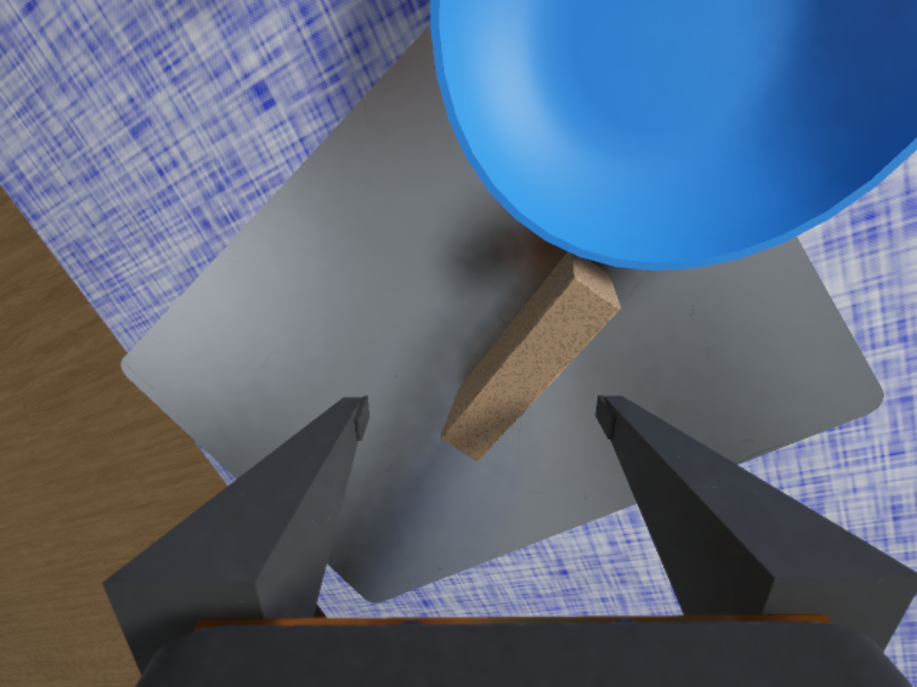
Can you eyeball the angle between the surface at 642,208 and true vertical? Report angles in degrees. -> 54
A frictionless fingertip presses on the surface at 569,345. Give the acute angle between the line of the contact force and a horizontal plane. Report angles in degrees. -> 90
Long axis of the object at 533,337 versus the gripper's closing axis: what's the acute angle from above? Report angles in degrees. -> 57
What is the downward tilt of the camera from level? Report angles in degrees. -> 62
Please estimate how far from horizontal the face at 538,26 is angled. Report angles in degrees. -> 23
